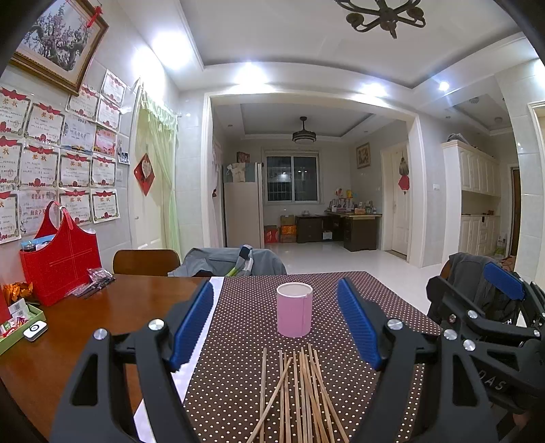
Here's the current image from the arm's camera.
Question: Estimate the distance from the camera to the surface at x=173, y=369. I need it in centimetres. Answer in a sentence.
Answer: The photo places the surface at x=173, y=369 at a depth of 6.3 centimetres.

Question: Which lies at a shorter distance from the camera: the surface at x=283, y=61 or the bare wooden table @ x=112, y=314? Answer in a sentence.
Answer: Between the surface at x=283, y=61 and the bare wooden table @ x=112, y=314, the lens is nearest to the bare wooden table @ x=112, y=314.

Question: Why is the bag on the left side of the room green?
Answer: The bag on the left is actually red, not green.

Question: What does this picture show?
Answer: It shows a gripper's view of a pink cup and a group of wooden sticks on a dotted tablecloth inside a bright, high-ceilinged home.

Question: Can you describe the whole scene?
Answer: A robot gripper with dark, blue-trimmed fingers reaches over a table with a dotted cloth, where a pink cup stands behind several thin wooden sticks. To the left are a bare wooden surface, a red bag and a wall covered with rows of certificates. Behind, a wide archway opens onto another room with a window, a fridge and a hanging ceiling light.

Question: camera to the brown dotted tablecloth @ x=246, y=306 distance pls
I need it in centimetres. Answer in a sentence.
Answer: Measured from the camera, the brown dotted tablecloth @ x=246, y=306 is 57.6 centimetres away.

Question: So how far away from us is the upright pink cup @ x=294, y=310 in this picture in centimetres? Answer in a sentence.
Answer: The camera sees the upright pink cup @ x=294, y=310 at a depth of 41.4 centimetres.

